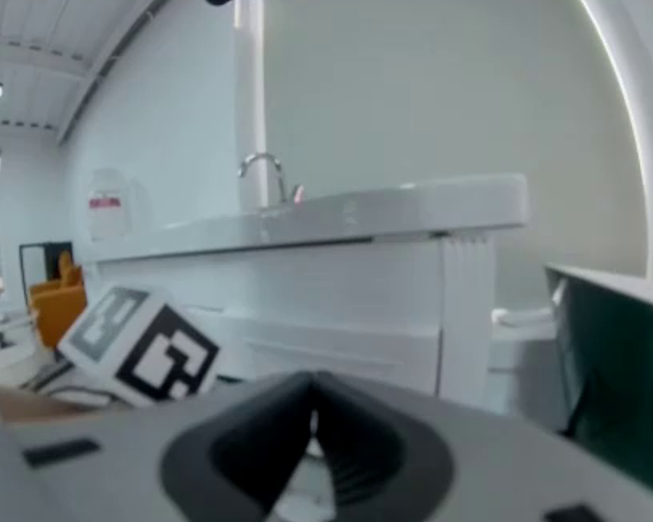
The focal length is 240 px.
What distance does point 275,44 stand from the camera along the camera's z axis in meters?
0.948

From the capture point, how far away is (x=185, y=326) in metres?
0.136

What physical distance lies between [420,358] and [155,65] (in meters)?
2.083

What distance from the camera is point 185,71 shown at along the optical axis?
3.263 feet

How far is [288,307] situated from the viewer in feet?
1.007

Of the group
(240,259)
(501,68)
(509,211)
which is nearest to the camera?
(509,211)

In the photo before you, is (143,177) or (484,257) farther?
(143,177)

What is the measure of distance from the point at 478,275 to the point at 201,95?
4.401 feet

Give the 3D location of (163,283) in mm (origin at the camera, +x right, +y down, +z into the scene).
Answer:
(-323, 46, 422)

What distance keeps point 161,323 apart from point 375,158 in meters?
0.892

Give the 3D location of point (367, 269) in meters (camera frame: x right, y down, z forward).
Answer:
(0.044, 0.009, 0.259)

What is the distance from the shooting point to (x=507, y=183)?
190mm

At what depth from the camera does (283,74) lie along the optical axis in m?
0.956

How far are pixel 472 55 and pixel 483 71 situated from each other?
0.078 metres

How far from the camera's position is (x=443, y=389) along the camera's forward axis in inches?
9.38

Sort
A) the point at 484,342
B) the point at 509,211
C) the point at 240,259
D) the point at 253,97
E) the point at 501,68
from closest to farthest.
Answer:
the point at 509,211 → the point at 484,342 → the point at 240,259 → the point at 501,68 → the point at 253,97

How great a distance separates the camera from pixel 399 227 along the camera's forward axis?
234mm

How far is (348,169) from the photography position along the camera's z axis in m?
0.906

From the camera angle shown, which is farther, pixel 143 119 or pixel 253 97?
pixel 143 119

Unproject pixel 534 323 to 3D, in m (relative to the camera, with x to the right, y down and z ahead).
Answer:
(0.656, 0.199, 0.625)

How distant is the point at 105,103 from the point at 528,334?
3.319m

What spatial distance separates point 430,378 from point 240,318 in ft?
0.854

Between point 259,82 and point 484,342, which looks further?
point 259,82
